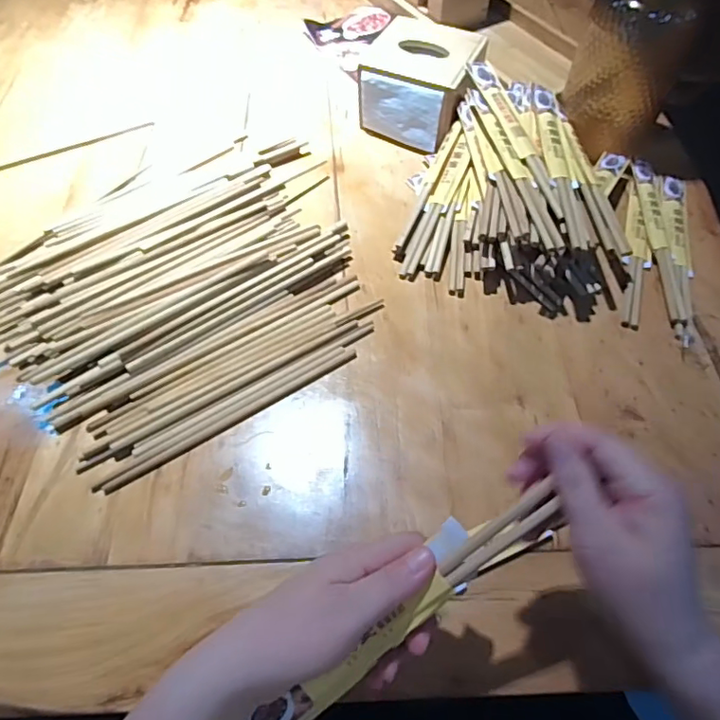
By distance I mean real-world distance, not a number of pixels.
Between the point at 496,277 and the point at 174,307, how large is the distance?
1.047 feet

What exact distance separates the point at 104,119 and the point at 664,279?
2.321ft

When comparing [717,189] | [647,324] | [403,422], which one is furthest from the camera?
[717,189]

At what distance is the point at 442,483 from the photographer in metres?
0.433

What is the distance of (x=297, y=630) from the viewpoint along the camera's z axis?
0.883 ft

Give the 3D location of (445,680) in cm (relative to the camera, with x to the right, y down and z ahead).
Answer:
(5.9, 21.9, 36.7)

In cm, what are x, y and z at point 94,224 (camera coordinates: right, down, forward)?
(-28.7, -14.7, 58.3)

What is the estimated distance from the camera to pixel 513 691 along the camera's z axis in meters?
0.359

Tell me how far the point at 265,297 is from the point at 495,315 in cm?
22.6

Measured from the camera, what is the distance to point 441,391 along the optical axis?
18.89 inches

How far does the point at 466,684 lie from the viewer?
0.364 m

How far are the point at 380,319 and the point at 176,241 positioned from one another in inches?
8.51

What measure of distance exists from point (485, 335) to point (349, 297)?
0.139 metres

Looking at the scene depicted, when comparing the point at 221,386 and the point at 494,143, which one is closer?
the point at 221,386

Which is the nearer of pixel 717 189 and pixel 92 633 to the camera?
pixel 92 633

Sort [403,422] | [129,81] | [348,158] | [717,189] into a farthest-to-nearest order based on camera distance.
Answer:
[717,189] → [129,81] → [348,158] → [403,422]

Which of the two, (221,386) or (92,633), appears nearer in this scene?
(92,633)

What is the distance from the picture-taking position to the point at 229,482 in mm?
435

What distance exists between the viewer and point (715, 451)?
445 mm

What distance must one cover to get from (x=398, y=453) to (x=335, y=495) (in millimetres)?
62

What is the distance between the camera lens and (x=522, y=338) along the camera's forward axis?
512 millimetres

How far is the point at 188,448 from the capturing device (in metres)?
0.453

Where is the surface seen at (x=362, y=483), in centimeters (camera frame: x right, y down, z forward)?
(0.2, 10.0, 43.3)
